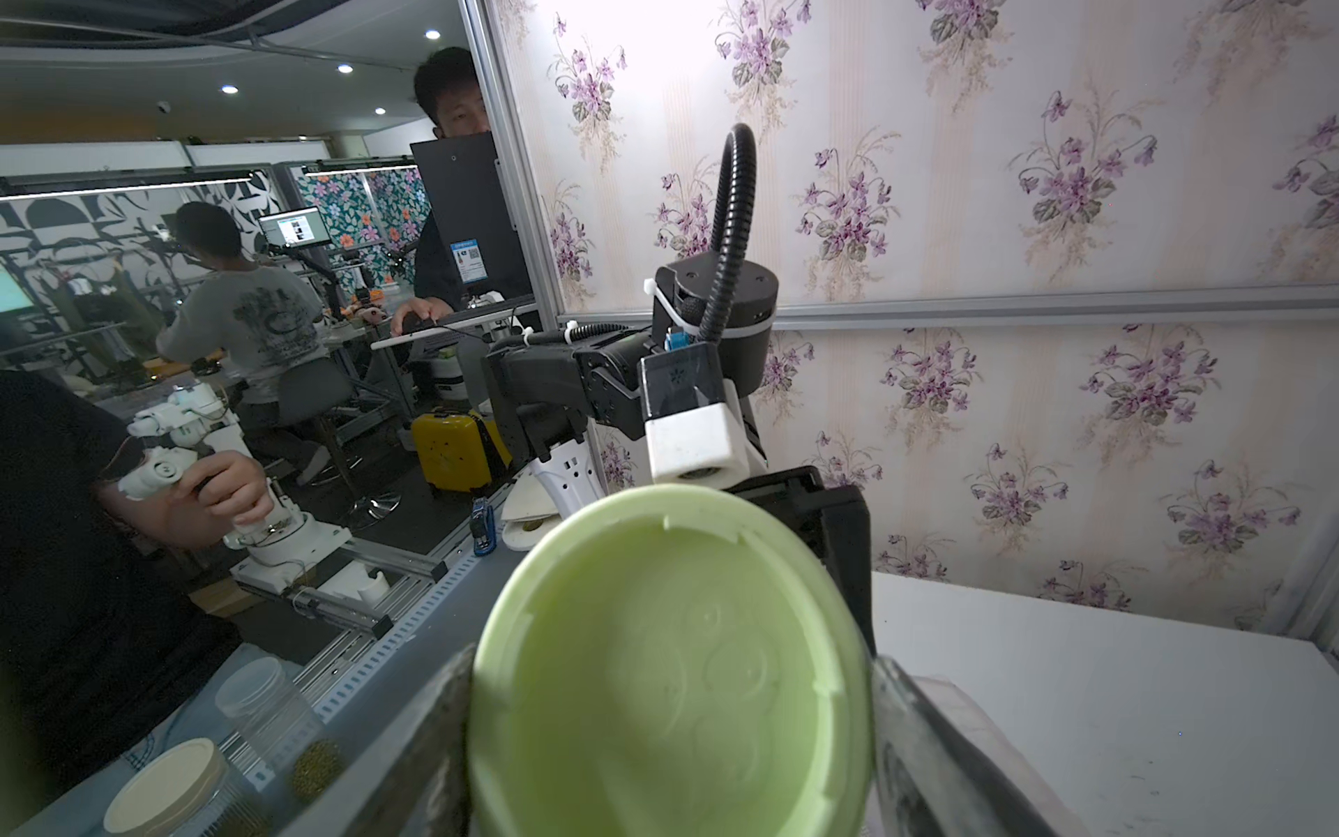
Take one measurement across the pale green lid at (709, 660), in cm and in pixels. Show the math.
Real size ≈ 7.2 cm
Endpoints: (475, 660), (870, 660)
Size in pixels = 870 − 475 = 395 px
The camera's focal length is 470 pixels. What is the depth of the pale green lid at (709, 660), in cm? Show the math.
Depth = focal length × real size ÷ size in pixels = 470 × 7.2 ÷ 395 = 8.6 cm
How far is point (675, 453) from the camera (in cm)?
16.4
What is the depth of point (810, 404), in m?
0.72
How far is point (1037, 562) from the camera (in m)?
0.69
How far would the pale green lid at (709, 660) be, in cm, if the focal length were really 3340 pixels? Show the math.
Depth = focal length × real size ÷ size in pixels = 3340 × 7.2 ÷ 395 = 60.9 cm
